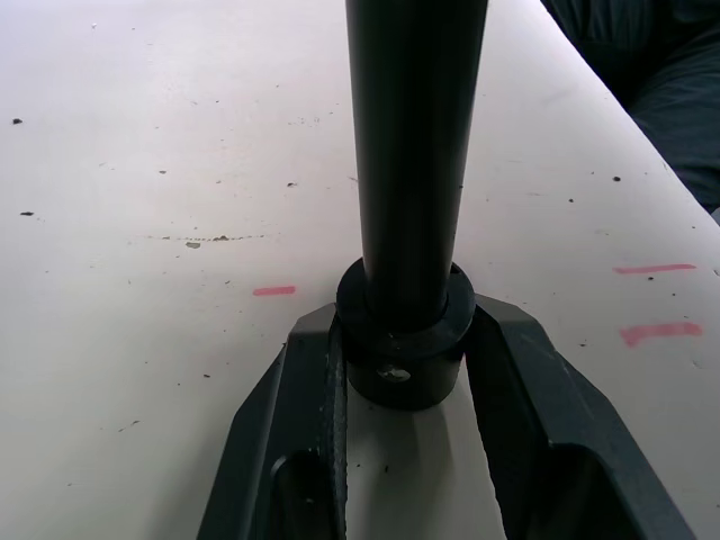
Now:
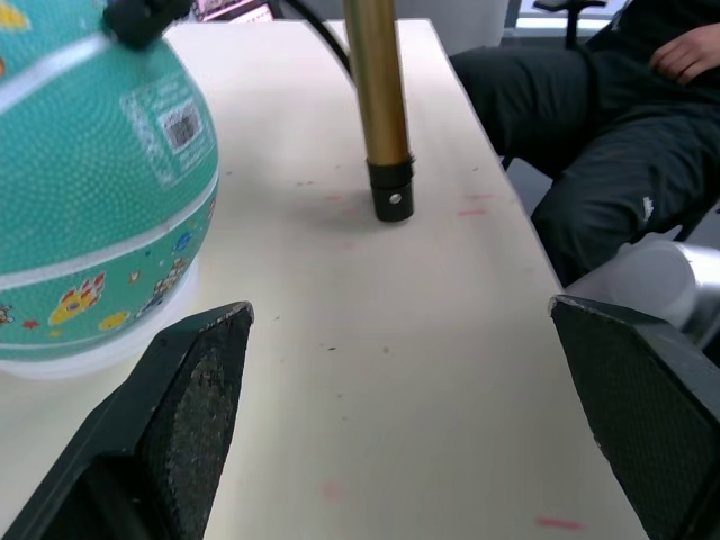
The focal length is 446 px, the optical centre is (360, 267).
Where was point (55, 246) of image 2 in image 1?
out of view
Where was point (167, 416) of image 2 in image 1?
on the gripper
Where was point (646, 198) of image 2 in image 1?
out of view
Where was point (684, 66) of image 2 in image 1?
out of view
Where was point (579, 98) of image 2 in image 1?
[646, 10]
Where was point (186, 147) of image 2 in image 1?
out of view
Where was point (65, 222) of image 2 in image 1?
out of view
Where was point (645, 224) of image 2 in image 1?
out of view
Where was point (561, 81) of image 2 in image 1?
out of view
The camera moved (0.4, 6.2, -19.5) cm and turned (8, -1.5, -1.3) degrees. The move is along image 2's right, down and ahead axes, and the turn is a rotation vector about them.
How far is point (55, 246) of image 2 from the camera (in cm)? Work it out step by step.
In image 1: out of view, so can't triangulate
Estimated depth ≈ 13.8 cm
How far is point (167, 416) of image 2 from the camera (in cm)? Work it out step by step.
In image 1: it moves with the camera, so can't triangulate
Estimated depth ≈ 6.0 cm
